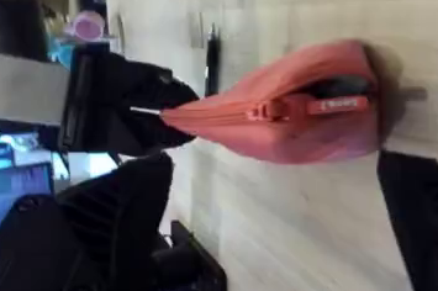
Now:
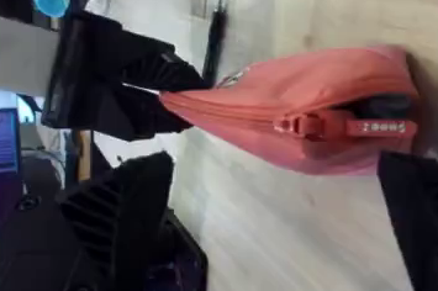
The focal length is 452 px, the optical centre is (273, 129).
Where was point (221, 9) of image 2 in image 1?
[215, 36]
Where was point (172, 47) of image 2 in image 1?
[169, 71]
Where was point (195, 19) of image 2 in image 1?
[195, 50]
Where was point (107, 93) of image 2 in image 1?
[115, 115]
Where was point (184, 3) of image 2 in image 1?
[185, 38]
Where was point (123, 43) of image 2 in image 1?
[125, 71]
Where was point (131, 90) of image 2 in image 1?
[138, 114]
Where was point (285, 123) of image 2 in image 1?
[256, 112]
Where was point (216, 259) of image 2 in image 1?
[234, 274]
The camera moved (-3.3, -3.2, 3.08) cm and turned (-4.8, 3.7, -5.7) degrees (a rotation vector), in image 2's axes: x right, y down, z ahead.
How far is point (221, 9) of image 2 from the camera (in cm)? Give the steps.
Match in image 1: (215, 36)
Lens distortion: small
With the camera's turn undone = (215, 36) rotated by (4.8, -3.7, 5.7) degrees = (195, -12)
Disparity in x = 195 - 221 = -26 px
Pixels from centre = 195 - 273 = -78 px
Depth = (focal length × move right - pixels from centre × move ahead) / disparity = (452 × (-3.3) - (-78) × 3.08) / (-26) = (-1491.6 - (-240.24)) / (-26) = -1251.36 / (-26) = 48.1 cm
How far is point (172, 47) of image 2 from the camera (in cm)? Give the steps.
Match in image 1: (169, 71)
Lens distortion: small
With the camera's turn undone = (169, 71) rotated by (4.8, -3.7, 5.7) degrees = (144, 19)
Disparity in x = 144 - 172 = -28 px
Pixels from centre = 144 - 273 = -129 px
Depth = (focal length × move right - pixels from centre × move ahead) / disparity = (452 × (-3.3) - (-129) × 3.08) / (-28) = (-1491.6 - (-397.32)) / (-28) = -1094.28 / (-28) = 39.1 cm
